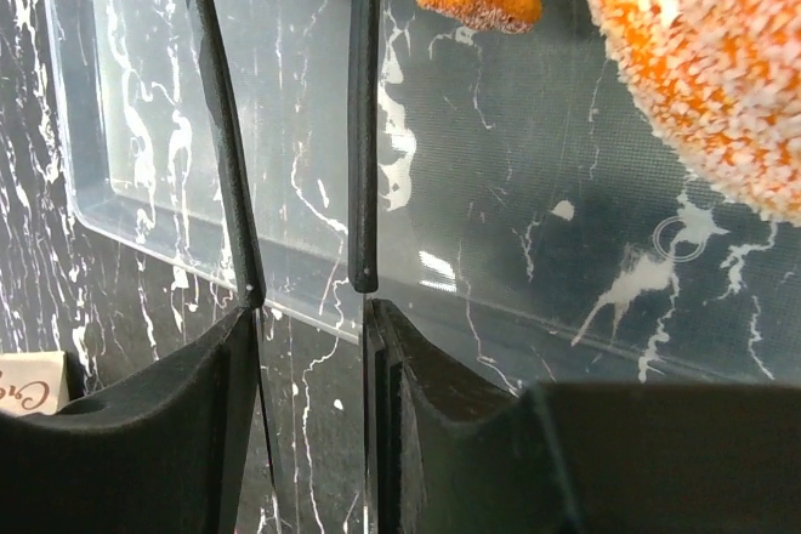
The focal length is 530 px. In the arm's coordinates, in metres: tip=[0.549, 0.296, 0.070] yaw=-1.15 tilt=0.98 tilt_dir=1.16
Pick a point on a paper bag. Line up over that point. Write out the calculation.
Paper bag: at (16, 382)
Going straight down, the gripper lands at: (410, 276)
Gap right in the picture ≈ -0.327 m
Gap up in the picture ≈ -0.138 m
Picture right, in the arm's axes = (cos(yaw), sin(yaw)) = (cos(-1.15), sin(-1.15)) = (0.408, -0.913)
Picture up, in the arm's axes = (-sin(yaw), cos(yaw)) = (0.913, 0.408)
Move = gap right × picture right + gap up × picture up = -0.327 × (0.408, -0.913) + (-0.138) × (0.913, 0.408) = (-0.259, 0.242) m
Target = tip + move = (0.549, 0.296) + (-0.259, 0.242) = (0.290, 0.538) m
Length of the move = √((-0.259)² + 0.242²) = 0.354 m
Lined up before moving (within 0.02 m)? 0.354 ≥ 0.02, so no
